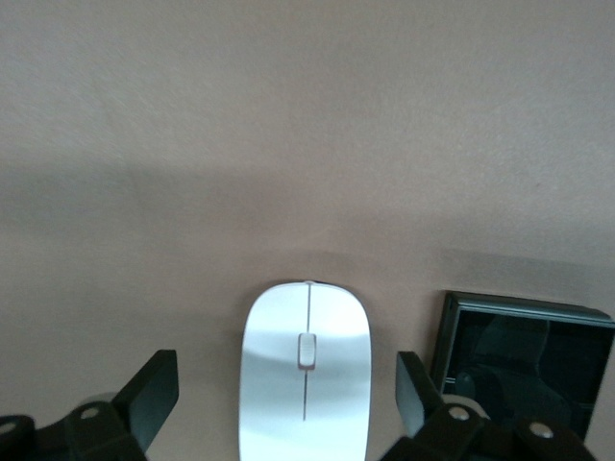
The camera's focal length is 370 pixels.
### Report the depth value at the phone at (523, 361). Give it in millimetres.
The depth is 167 millimetres.

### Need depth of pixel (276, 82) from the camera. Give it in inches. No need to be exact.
Approximately 6 inches.

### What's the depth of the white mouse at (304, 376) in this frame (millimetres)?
It's about 157 millimetres away.

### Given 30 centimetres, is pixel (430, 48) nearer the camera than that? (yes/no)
yes

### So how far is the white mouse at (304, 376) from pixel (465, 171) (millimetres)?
I get 113 millimetres.

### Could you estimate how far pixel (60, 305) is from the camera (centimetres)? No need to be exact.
Close to 17 centimetres.

